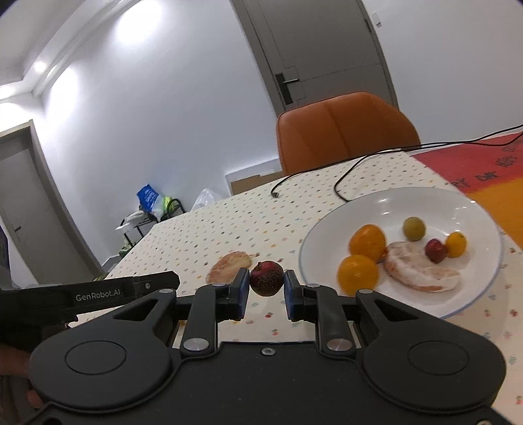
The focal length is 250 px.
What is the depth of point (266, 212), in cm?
46.0
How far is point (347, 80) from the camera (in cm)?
145.0
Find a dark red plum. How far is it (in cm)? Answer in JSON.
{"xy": [266, 278], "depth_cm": 13.2}
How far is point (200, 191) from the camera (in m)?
1.948
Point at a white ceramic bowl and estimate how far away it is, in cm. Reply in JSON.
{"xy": [473, 272], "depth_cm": 15.6}
